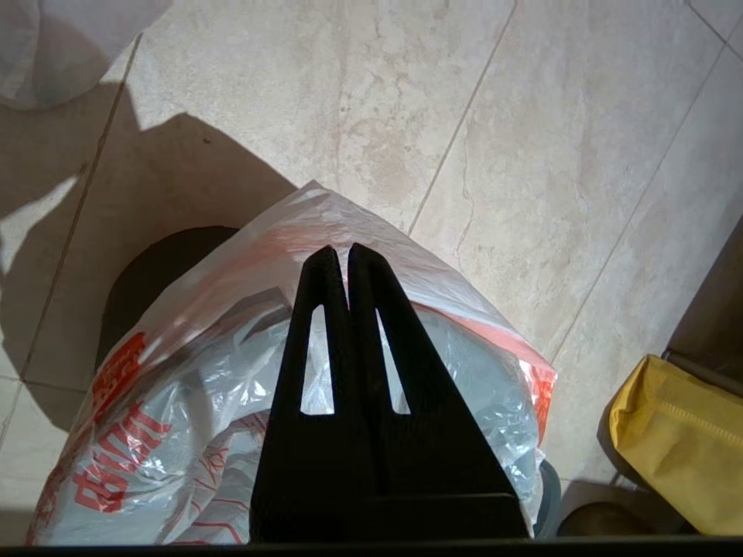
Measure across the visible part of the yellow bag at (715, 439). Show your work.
Physical size: about 16.6 cm
Opposite edges: (681, 513), (736, 397)
Size in the image = sqrt((736 - 681)^2 + (513 - 397)^2) = 128 px
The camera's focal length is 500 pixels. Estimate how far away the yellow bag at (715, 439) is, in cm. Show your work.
Depth = focal length * physical size / size in the image = 500 * 16.6 / 128 = 64.8 cm
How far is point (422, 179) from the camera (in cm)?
50.7
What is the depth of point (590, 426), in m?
0.729
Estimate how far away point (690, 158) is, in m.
0.629
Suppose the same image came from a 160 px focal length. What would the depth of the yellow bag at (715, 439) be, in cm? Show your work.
Depth = focal length * physical size / size in the image = 160 * 16.6 / 128 = 20.8 cm
